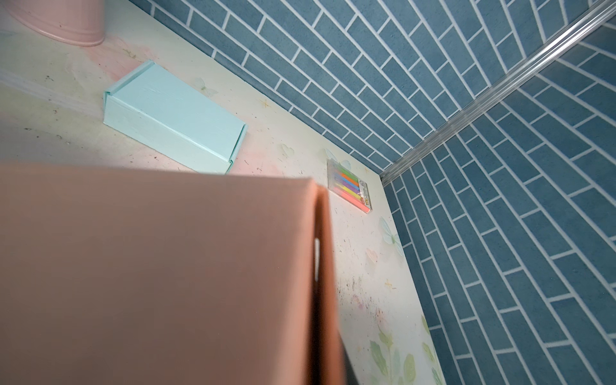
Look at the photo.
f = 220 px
How much left-right adjustment before the fingers are lined up with the box at pixel (155, 108)? Answer in centimetres. Digits only. Positive means right.
-20

gripper pushed 30 cm where it points... still short of the box at pixel (155, 108)? Return a boolean.
false

Homework: in the wrist camera image, how far above or below the gripper axis is the box at pixel (155, 108)? Answer in centimetres. Digits only. Positive means up.
+6

